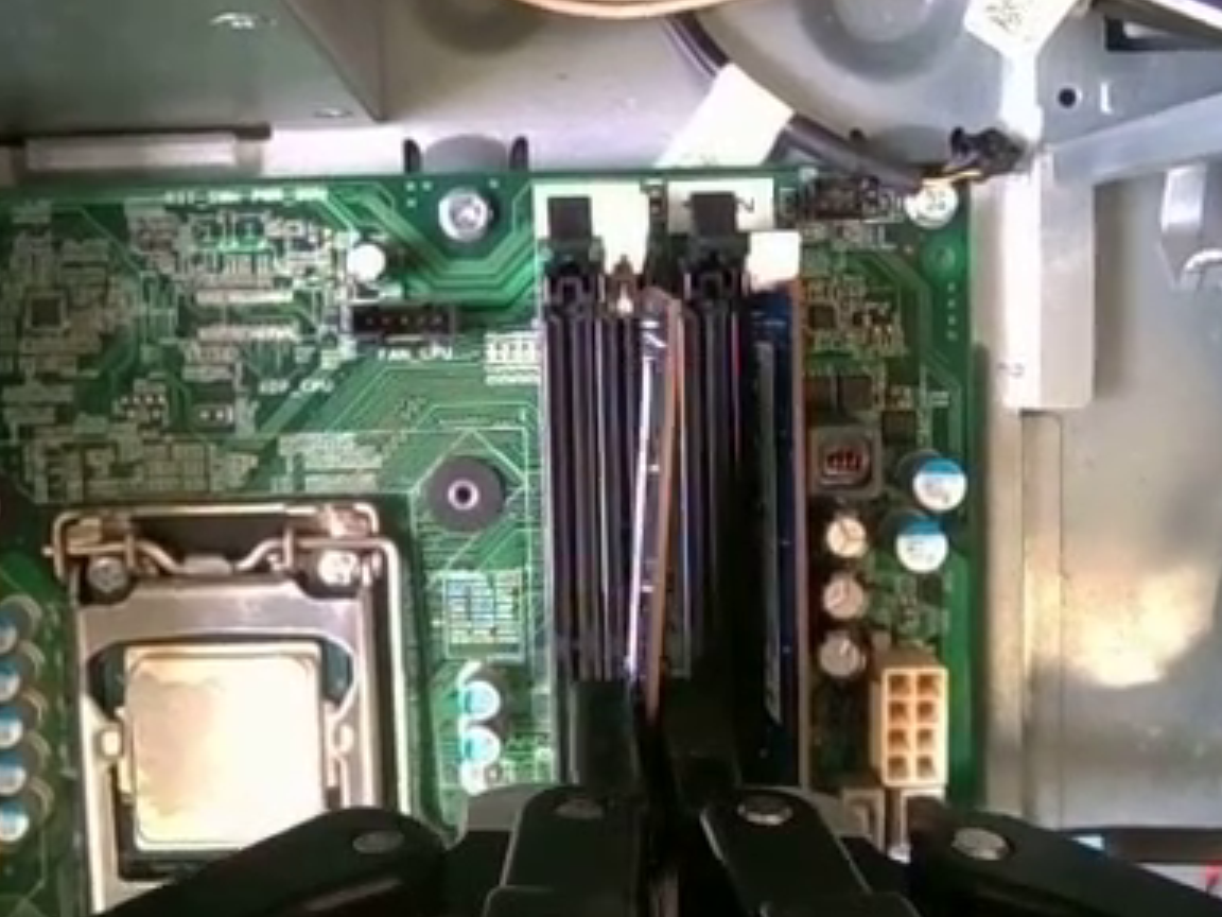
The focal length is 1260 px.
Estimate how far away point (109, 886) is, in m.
0.20
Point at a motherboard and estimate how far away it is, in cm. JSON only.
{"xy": [4, 552], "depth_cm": 19.6}
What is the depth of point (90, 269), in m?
0.19
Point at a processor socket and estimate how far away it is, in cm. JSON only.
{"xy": [237, 628], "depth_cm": 19.4}
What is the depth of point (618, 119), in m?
0.20
